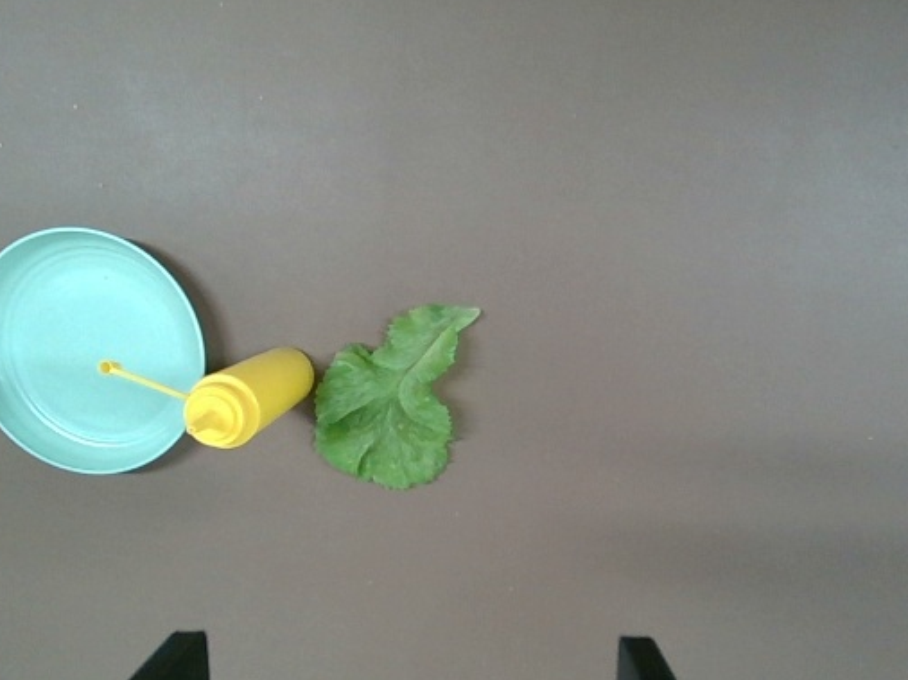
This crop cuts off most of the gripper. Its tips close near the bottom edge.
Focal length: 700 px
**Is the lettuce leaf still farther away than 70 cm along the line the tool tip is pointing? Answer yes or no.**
no

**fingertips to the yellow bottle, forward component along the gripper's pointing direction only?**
About 27.2 cm, forward only.

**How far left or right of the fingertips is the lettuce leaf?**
Just about 5.2 cm left.

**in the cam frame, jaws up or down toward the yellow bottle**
That's a move up.

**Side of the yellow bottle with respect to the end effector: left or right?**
My answer: left.

